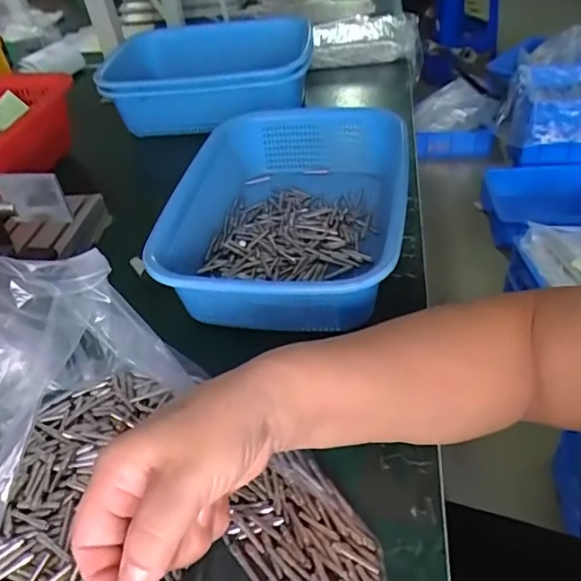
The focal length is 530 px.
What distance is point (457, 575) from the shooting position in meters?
0.565

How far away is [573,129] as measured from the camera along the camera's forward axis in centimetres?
160.8

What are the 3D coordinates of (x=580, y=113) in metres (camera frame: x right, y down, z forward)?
(0.879, -0.536, 1.603)

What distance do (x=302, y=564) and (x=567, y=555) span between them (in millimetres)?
369

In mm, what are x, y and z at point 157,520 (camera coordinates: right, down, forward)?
(-59, 102, 236)

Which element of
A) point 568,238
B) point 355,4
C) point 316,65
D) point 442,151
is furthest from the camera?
point 442,151

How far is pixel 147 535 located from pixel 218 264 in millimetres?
309

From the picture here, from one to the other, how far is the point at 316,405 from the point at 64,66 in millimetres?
913

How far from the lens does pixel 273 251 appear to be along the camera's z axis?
1.667 feet

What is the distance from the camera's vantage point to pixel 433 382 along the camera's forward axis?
0.312 m

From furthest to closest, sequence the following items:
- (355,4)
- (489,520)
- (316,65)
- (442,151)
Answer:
(442,151), (355,4), (316,65), (489,520)

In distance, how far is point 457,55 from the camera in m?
1.895

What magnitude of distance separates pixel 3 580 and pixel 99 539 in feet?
0.382

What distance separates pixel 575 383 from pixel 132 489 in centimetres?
25.1

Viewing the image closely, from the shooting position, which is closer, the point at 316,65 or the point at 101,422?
the point at 101,422

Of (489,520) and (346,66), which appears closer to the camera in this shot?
(489,520)

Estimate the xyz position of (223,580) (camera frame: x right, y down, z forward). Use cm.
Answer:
(-3.9, 16.9, 30.9)

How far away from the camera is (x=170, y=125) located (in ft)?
2.417

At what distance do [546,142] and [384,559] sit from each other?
1716mm

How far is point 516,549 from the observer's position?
552mm

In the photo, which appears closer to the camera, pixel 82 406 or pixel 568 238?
pixel 82 406

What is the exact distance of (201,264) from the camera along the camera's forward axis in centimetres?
51.5

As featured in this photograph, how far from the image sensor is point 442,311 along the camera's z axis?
1.185ft
